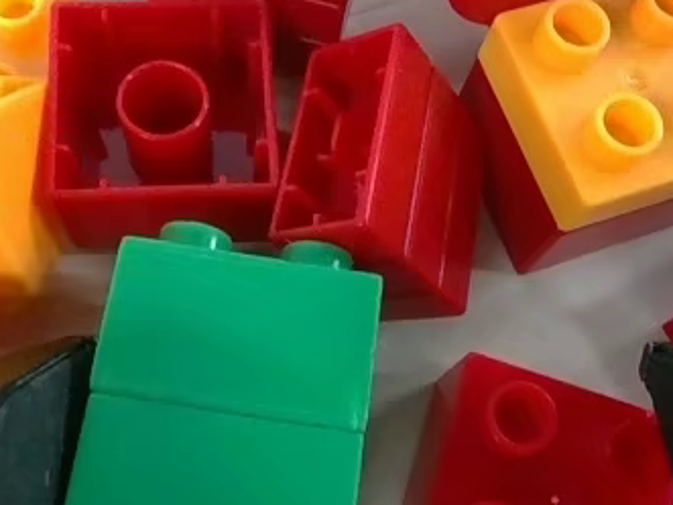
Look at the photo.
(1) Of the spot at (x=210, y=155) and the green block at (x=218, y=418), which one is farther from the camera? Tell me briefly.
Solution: The spot at (x=210, y=155) is more distant.
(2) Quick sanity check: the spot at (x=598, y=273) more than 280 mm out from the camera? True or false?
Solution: false
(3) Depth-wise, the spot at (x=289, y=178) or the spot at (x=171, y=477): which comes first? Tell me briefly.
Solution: The spot at (x=171, y=477) is in front.
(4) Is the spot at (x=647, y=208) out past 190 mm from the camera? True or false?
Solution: false
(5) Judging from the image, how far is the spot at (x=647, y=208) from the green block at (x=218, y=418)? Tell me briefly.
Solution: Roughly 67 mm in a straight line.
